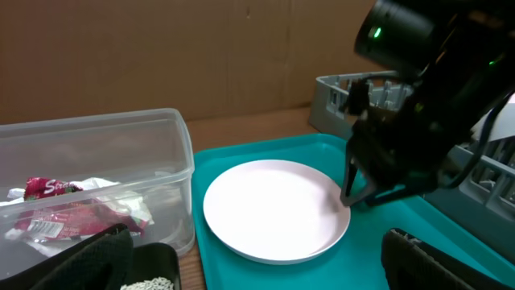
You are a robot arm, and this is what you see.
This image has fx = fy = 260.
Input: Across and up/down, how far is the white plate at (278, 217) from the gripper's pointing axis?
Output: Right: 0.026 m / down: 0.159 m
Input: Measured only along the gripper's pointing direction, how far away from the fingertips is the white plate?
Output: 0.193 m
